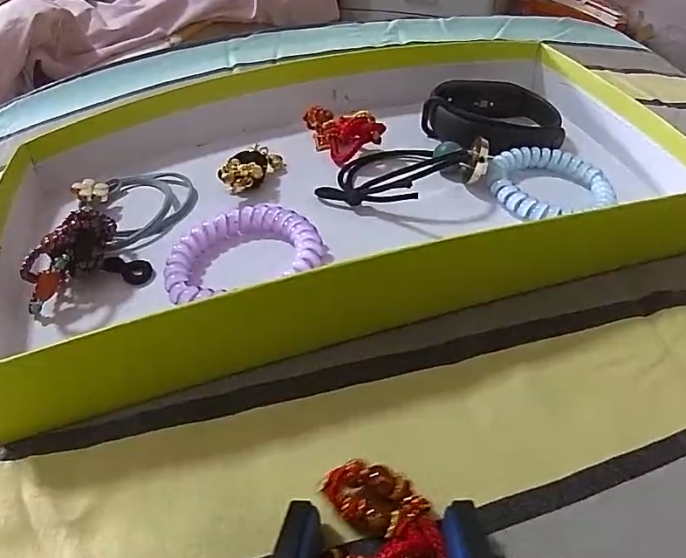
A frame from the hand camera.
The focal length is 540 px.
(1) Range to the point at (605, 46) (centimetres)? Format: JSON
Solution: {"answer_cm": 37.1}
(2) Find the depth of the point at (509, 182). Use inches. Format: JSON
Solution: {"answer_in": 7.9}
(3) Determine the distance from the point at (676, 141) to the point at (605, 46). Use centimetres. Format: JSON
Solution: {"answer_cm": 22.9}
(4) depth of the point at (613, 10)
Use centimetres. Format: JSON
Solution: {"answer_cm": 126.7}
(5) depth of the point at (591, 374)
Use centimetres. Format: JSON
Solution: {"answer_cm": 14.7}
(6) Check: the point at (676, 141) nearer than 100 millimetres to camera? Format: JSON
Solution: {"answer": false}
